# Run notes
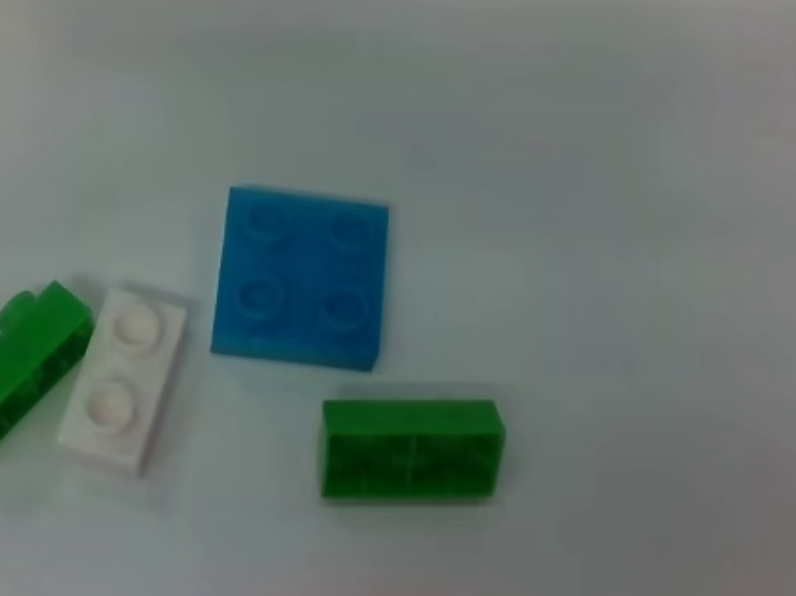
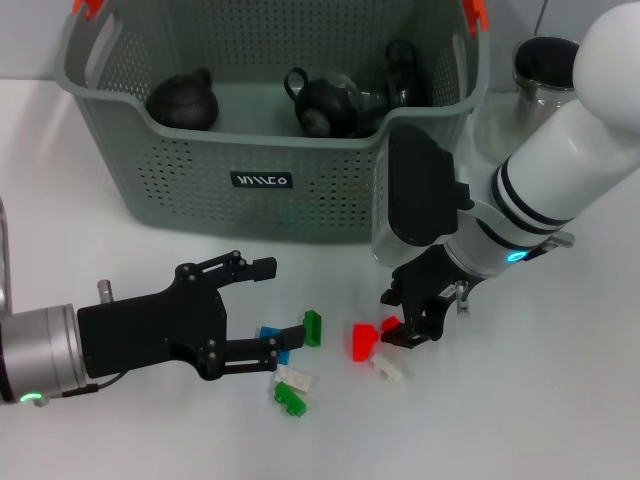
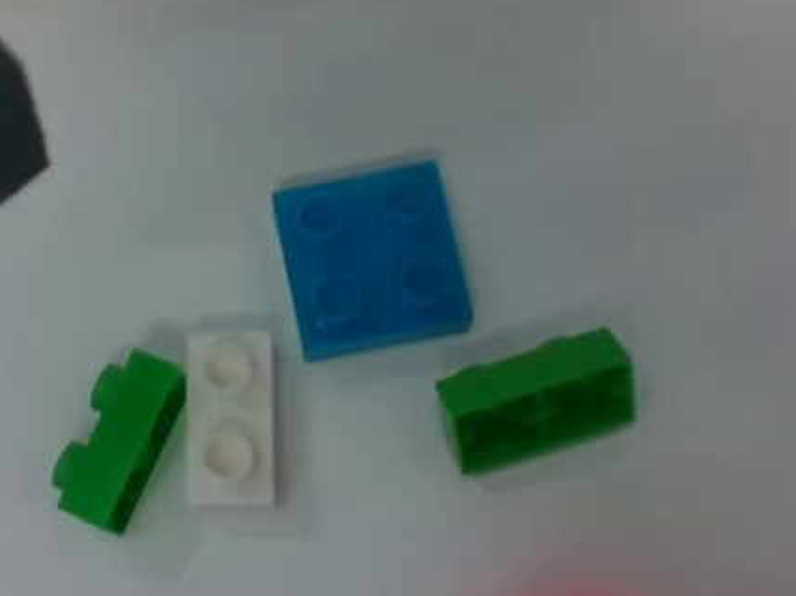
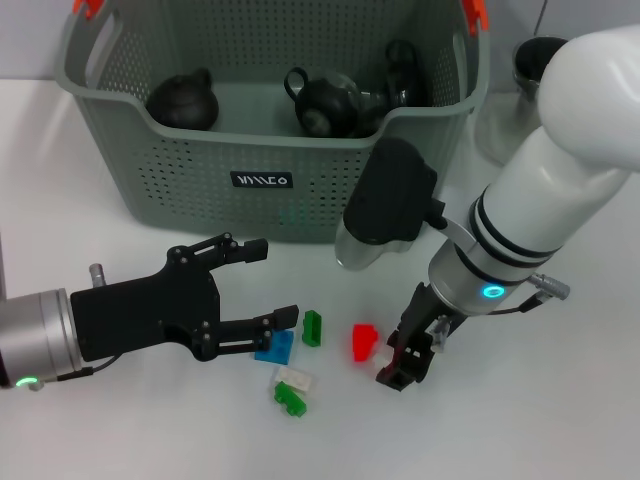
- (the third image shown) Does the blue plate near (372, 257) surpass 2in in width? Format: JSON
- {"estimate": false}
